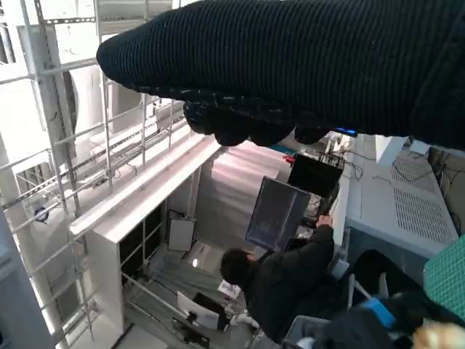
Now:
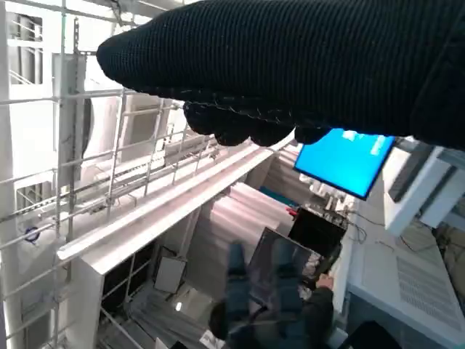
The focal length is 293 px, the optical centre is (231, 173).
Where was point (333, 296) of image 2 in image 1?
[333, 232]
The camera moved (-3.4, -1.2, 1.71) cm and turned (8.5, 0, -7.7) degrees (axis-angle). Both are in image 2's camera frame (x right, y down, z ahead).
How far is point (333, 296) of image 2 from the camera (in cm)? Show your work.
Match in image 1: (333, 232)
Lens distortion: small
With the camera's turn undone = (333, 232) rotated by (-8.5, 0, 7.7) degrees = (325, 293)
Parallax in x = 325 - 333 = -8 px, too small to triangulate
Depth by eye ~ 145.1 cm
